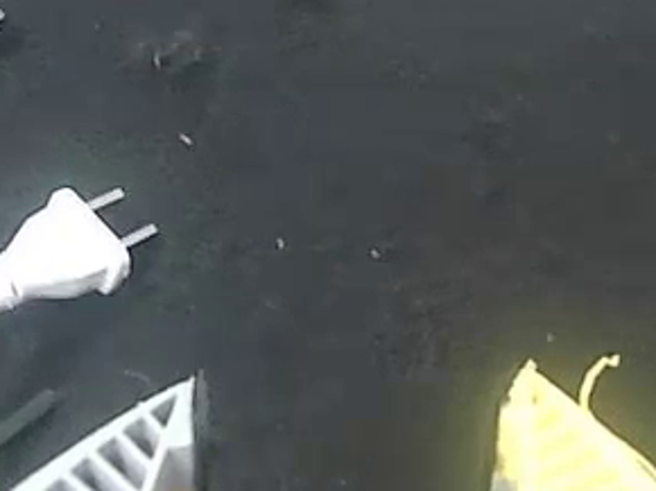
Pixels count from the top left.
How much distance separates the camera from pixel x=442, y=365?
~233 millimetres

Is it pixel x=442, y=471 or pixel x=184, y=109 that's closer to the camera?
pixel x=442, y=471

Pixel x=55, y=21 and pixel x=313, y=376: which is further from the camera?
pixel x=55, y=21

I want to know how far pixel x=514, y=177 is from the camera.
~272 millimetres

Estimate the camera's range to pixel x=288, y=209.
~263 millimetres

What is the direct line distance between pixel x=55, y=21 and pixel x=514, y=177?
~147 millimetres

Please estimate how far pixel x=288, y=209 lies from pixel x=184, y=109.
~48 millimetres

